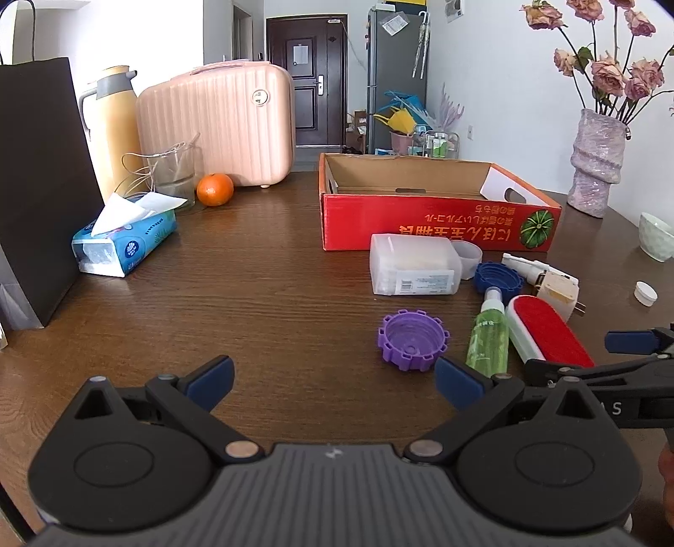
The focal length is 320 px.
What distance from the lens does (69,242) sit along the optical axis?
0.311 meters

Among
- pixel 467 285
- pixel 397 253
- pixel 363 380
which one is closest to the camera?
pixel 363 380

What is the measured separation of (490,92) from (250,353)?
1825 millimetres

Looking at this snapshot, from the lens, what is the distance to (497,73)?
1.229 m

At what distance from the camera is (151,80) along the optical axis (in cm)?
205.0

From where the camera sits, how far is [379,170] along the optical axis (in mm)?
533

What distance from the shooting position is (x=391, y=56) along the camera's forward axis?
7.855 feet

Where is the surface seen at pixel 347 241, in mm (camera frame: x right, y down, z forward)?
(14, -45, 363)

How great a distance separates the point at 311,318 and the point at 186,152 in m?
0.413

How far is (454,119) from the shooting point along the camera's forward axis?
1.948 m

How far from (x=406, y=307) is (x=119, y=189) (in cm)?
61.3

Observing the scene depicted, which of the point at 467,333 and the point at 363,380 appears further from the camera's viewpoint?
the point at 467,333

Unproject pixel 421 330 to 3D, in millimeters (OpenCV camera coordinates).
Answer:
(68, 39, 243)

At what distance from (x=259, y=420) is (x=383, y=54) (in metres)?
3.167

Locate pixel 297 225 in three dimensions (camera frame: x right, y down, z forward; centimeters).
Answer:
(-5.3, -7.7, 43.1)

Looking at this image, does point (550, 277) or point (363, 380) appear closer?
point (363, 380)

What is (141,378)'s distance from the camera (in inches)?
8.32

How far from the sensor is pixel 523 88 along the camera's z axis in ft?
3.385

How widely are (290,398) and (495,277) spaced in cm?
24.0

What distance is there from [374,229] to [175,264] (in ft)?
0.798

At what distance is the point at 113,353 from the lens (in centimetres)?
22.9

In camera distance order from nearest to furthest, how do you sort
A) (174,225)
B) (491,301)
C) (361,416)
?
1. (361,416)
2. (491,301)
3. (174,225)

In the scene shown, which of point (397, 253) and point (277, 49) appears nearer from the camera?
point (397, 253)
